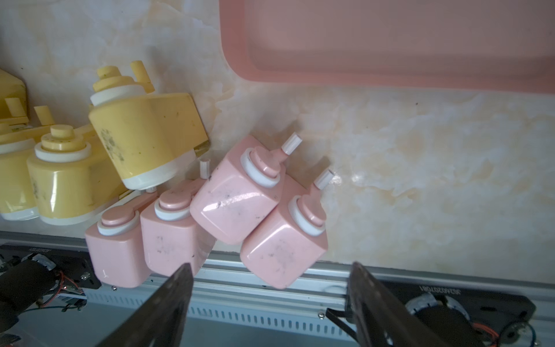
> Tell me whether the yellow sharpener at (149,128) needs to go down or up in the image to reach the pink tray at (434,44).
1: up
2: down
1
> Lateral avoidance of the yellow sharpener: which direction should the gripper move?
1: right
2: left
1
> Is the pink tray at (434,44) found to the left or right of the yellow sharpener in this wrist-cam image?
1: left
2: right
2
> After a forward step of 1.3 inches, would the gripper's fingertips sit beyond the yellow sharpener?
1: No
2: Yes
1
